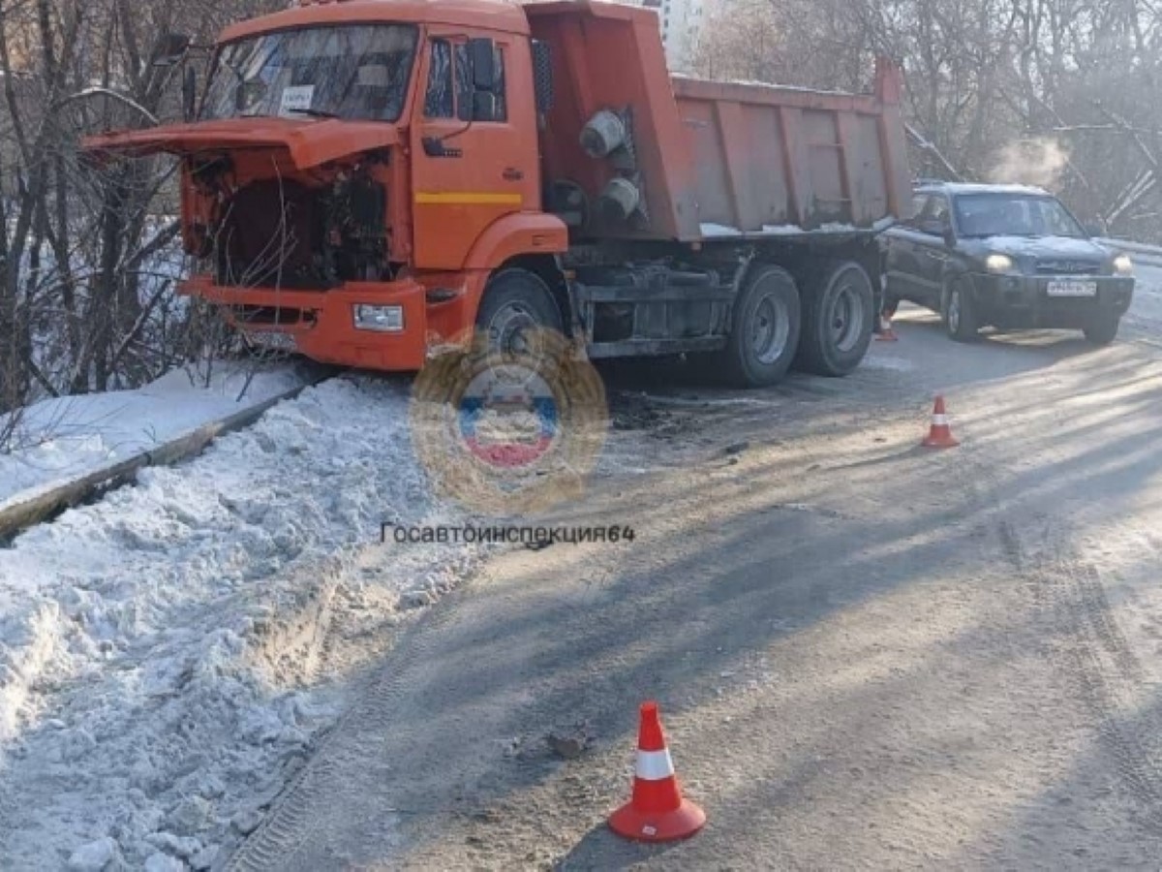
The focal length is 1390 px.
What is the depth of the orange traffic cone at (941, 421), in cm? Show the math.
Opposite edges: (941, 394), (927, 447)
True size ≈ 37.0 cm
Size in the image = √((941 - 927)² + (447 - 394)²) = 55 px
Distance = focal length · true size / size in the image = 1390 · 37.0 / 55 = 935.1 cm
